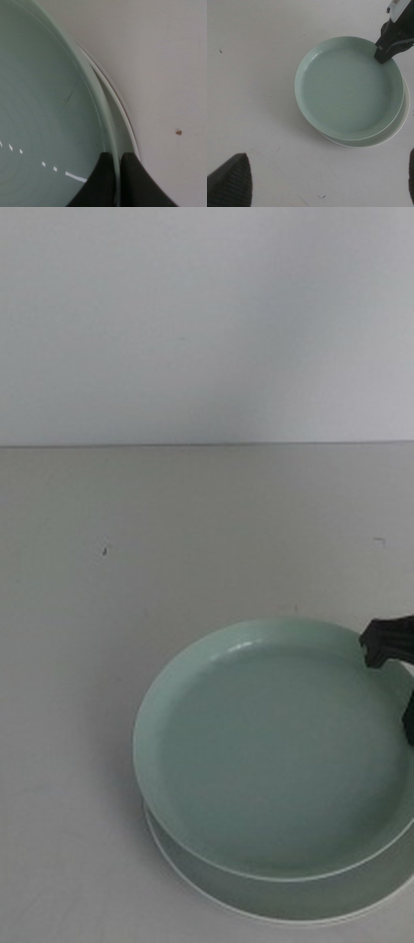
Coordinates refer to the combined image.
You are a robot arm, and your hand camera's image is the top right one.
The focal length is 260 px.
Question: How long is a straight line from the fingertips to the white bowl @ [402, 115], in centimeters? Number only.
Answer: 33.9

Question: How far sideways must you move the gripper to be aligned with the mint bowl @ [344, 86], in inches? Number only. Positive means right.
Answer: +1.3

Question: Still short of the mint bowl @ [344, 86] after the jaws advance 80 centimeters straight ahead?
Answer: No

